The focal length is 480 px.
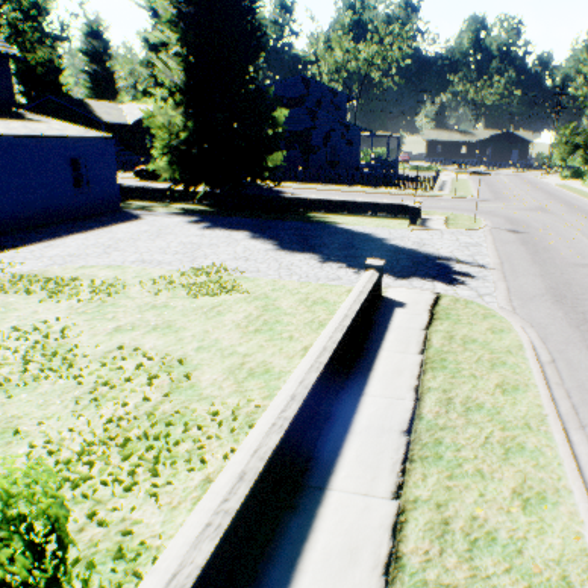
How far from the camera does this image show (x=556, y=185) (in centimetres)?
4958

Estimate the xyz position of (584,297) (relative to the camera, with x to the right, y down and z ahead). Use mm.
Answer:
(7958, 91, 12286)

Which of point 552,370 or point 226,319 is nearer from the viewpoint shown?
point 552,370

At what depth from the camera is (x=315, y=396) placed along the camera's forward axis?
6.71 meters

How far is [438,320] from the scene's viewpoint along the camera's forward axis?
34.4ft

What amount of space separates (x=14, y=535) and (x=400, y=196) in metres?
35.8

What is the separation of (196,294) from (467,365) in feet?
22.7

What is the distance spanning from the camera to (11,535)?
2.85 metres

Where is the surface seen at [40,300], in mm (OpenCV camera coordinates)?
(-5713, 199, 12151)

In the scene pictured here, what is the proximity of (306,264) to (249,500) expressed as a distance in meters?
11.6

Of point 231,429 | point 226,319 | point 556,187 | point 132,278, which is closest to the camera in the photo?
point 231,429

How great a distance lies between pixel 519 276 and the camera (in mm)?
14348

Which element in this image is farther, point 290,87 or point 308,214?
point 290,87

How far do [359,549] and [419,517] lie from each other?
2.51 feet

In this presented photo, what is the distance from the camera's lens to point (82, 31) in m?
68.9

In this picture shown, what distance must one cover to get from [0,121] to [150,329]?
16856mm

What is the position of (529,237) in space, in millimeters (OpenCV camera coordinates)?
(10715, -2585, 20826)

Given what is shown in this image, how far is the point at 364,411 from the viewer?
6.94 meters

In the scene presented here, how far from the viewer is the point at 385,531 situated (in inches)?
186

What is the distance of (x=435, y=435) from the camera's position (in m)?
6.27

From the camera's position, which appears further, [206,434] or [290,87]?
[290,87]

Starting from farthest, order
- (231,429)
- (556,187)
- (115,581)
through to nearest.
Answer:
(556,187), (231,429), (115,581)

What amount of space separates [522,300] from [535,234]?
11.3m
